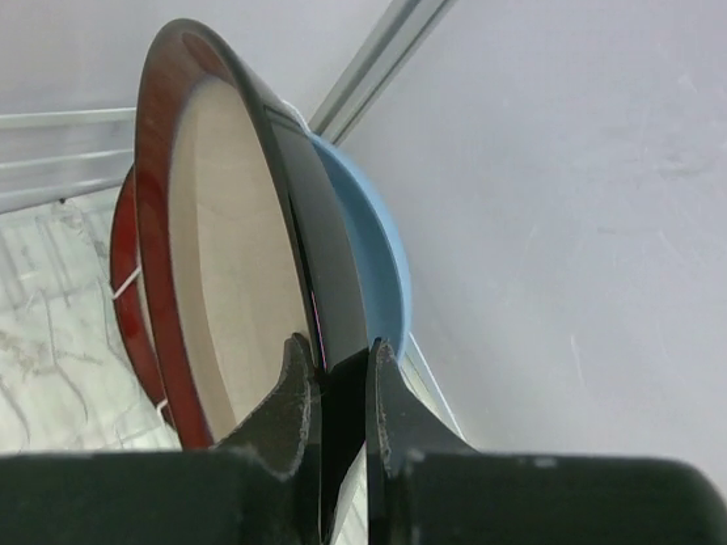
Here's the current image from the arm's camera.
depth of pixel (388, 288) approx. 29.1 centimeters
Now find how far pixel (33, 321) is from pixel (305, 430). approx. 34.9 centimeters
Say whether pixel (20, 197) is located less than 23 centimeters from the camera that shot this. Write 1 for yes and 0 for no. 0
